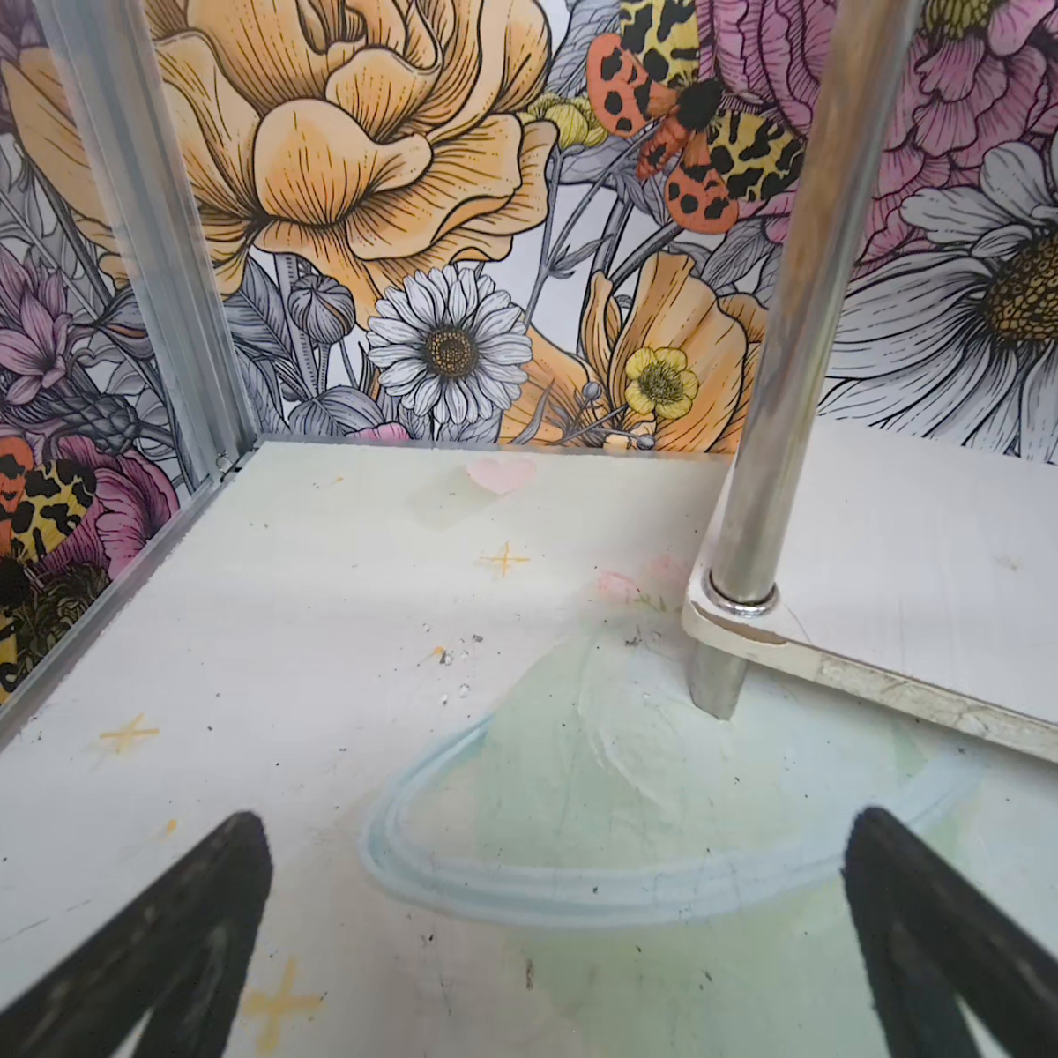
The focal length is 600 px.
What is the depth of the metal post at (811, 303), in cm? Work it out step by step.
Actual size: about 1.9 cm
Edges: (775, 294), (840, 310)
Apparent size = sqrt((840 - 775)^2 + (310 - 294)^2) = 67 px
Depth = focal length * actual size / apparent size = 600 * 1.9 / 67 = 17.0 cm
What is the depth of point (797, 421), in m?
0.192
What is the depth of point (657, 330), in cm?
45.5
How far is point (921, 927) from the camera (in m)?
0.077
